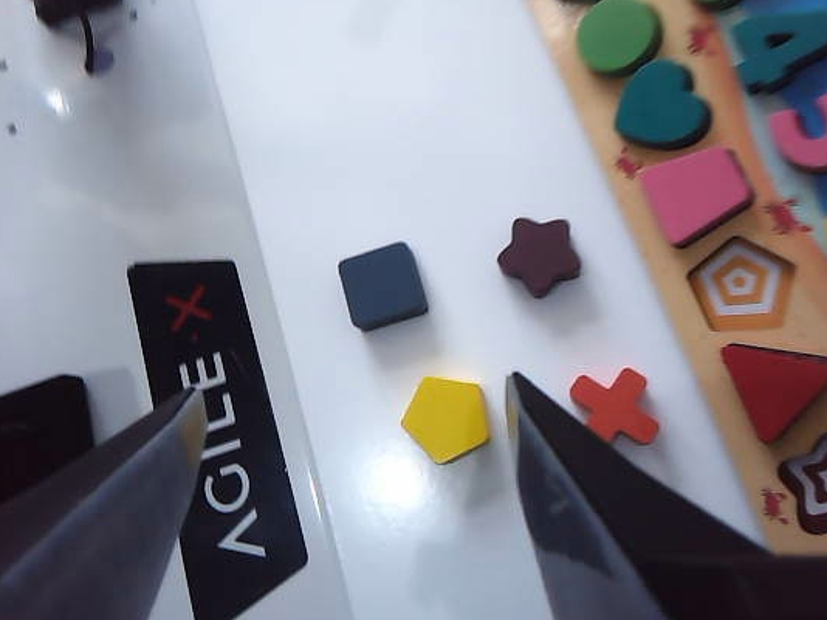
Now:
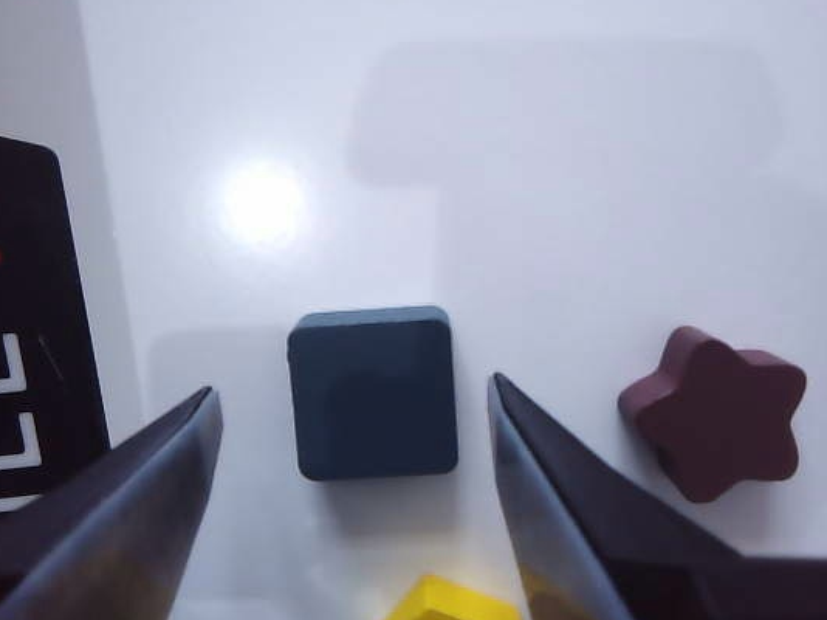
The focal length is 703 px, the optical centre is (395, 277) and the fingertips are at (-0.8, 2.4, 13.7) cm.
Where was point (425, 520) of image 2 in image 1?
[420, 350]
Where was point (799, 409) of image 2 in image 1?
[571, 238]
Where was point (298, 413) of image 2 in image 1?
[347, 297]
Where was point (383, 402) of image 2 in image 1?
[384, 279]
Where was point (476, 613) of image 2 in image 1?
[450, 382]
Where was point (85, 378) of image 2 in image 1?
[254, 368]
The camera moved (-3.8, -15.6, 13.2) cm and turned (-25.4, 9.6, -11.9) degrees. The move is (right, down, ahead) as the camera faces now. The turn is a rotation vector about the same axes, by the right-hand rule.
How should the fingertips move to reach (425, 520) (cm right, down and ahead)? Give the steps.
Same point in image 1: (420, 350)
Lens distortion: small
Without the rotation = (420, 350) rotated by (25.4, -9.6, 11.9) degrees = (316, 20)
Disparity in y = 20 − 520 = -500 px
Pixels from centre = 20 − 277 = -257 px
Depth = (focal length × move down − pixels from centre × move ahead) ÷ disparity = (703 × (-15.6) − (-257) × 13.2) ÷ (-500) = (-10966.8 − (-3392.4)) ÷ (-500) = -7574.4 ÷ (-500) = 15.1 cm
Right of the camera = (x − centre x) × depth ÷ focal length = (425 − 395) × 15.1 ÷ 703 = 0.6 cm
Down from the camera = (y − centre y) × depth ÷ focal length = (520 − 277) × 15.1 ÷ 703 = 5.2 cm
Offset = (right, down, depth) − fingertips = (0.6, 5.2, 15.1) − (-0.8, 2.4, 13.7) = (1.4, 2.8, 1.4) cm
Would closing now pinch that exact spot? no
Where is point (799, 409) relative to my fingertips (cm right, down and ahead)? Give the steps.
Same point in image 1: (571, 238)
Lens distortion: small
Without the rotation = (571, 238) rotated by (25.4, -9.6, 11.9) degrees = (502, -67)
Disparity in y = -67 − 409 = -476 px
Pixels from centre = -67 − 277 = -344 px
Depth = (focal length × move down − pixels from centre × move ahead) ÷ disparity = (703 × (-15.6) − (-344) × 13.2) ÷ (-476) = (-10966.8 − (-4540.8)) ÷ (-476) = -6426 ÷ (-476) = 13.5 cm
Right of the camera = (x − centre x) × depth ÷ focal length = (799 − 395) × 13.5 ÷ 703 = 7.8 cm
Down from the camera = (y − centre y) × depth ÷ focal length = (409 − 277) × 13.5 ÷ 703 = 2.5 cm
Offset = (right, down, depth) − fingertips = (7.8, 2.5, 13.5) − (-0.8, 2.4, 13.7) = (8.6, 0.1, -0.2) cm
Would closing now pinch that exact spot? no
